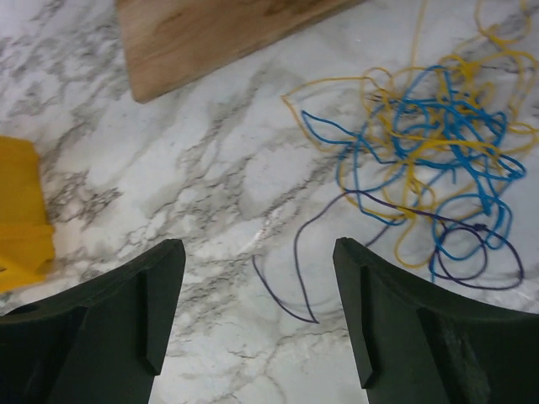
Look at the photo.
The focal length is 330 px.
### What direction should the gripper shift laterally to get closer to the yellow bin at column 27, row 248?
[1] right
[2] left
2

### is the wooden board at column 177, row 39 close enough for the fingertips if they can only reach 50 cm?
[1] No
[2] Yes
2

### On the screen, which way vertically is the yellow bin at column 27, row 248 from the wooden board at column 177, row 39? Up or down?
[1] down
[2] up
1

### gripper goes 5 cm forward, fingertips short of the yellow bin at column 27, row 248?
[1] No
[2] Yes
2

